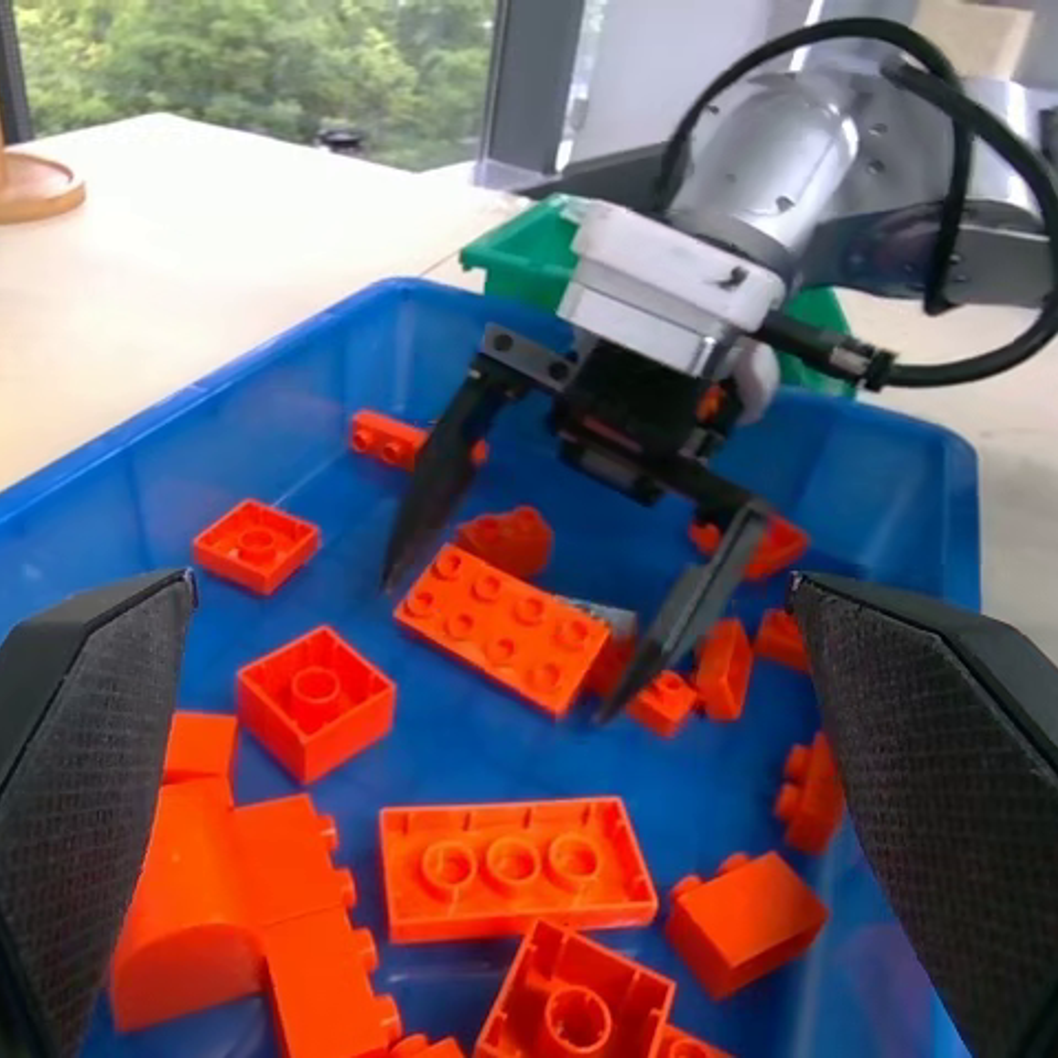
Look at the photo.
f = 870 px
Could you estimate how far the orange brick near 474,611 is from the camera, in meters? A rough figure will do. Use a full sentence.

The orange brick near 474,611 is at a depth of 0.26m.

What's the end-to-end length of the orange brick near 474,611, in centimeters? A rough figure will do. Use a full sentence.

At its longest, the orange brick near 474,611 measures roughly 6cm.

